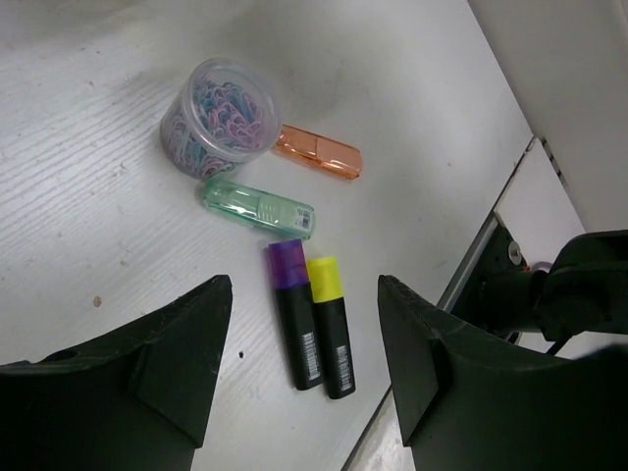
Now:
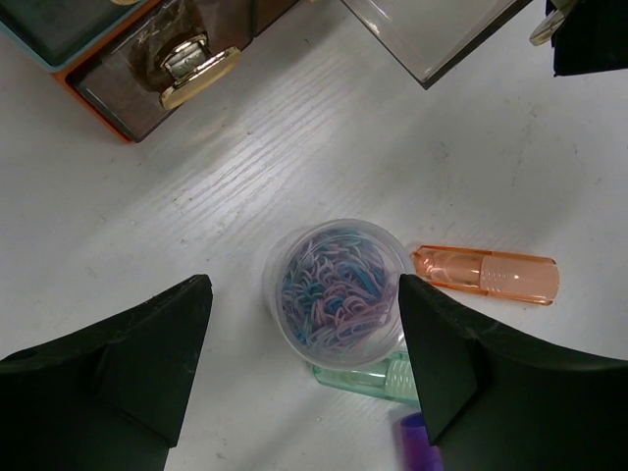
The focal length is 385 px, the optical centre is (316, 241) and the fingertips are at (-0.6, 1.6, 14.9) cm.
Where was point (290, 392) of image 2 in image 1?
[183, 214]
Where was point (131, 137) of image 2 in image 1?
out of view
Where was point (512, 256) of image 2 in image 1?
[334, 142]
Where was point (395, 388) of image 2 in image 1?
[266, 217]
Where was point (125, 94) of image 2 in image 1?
out of view
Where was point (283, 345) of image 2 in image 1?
[179, 177]
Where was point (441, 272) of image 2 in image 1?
[292, 143]
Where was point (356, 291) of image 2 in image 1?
[238, 113]
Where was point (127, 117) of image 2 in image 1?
out of view
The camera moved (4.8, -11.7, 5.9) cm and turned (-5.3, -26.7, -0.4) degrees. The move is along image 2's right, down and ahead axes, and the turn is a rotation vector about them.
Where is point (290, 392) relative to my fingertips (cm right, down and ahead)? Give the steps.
In image 1: (183, 214)
Lens distortion: small
Corrected for the turn = (183, 214) rotated by (5.3, 26.7, 0.4) degrees = (368, 179)
Parallax in y = 179 - 392 = -213 px
Pixels from centre = 179 - 241 = -62 px
Depth = (focal length * move down - pixels from centre * move ahead) / parallax = (385 * (-11.7) - (-62) * 5.9) / (-213) = (-4504.5 - (-365.8)) / (-213) = -4138.7 / (-213) = 19.4 cm
Right of the camera = (x - centre x) * depth / focal length = (290 - 316) * 19.4 / 385 = -1.3 cm
Down from the camera = (y - centre y) * depth / focal length = (392 - 241) * 19.4 / 385 = 7.6 cm
From the fingertips = (right, down, depth) - fingertips = (-1.3, 7.6, 19.4) - (-0.6, 1.6, 14.9) = (-0.7, 6.0, 4.5) cm
Is that point where the fingertips would close? no
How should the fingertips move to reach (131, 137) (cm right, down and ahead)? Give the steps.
In image 1: out of view, so can't triangulate
Depth ~ 17.7 cm
Right of the camera = (x - centre x) * depth / focal length = (131 - 316) * 17.7 / 385 = -8.5 cm
Down from the camera = (y - centre y) * depth / focal length = (137 - 241) * 17.7 / 385 = -4.8 cm
From the fingertips = (right, down, depth) - fingertips = (-8.5, -4.8, 17.7) - (-0.6, 1.6, 14.9) = (-7.9, -6.4, 2.8) cm
Is that point where the fingertips would close? no
